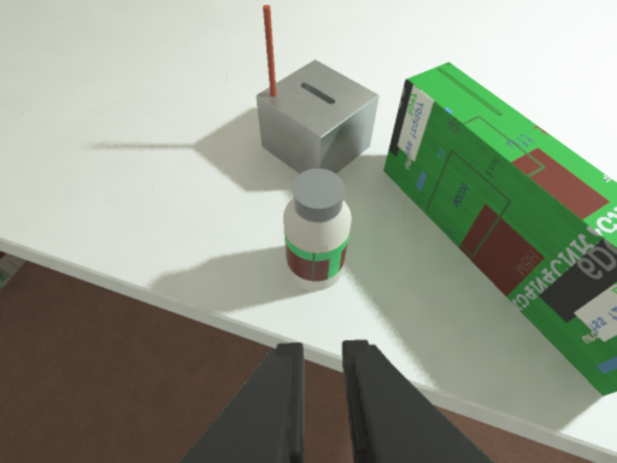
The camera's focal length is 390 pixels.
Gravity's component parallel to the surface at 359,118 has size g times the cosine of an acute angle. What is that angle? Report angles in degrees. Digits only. 1
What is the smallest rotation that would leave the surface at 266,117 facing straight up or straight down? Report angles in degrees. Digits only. 90
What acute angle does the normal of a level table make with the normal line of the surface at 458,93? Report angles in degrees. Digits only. 0
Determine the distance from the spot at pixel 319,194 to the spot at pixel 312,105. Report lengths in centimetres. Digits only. 12.3
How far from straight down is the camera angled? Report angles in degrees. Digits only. 34
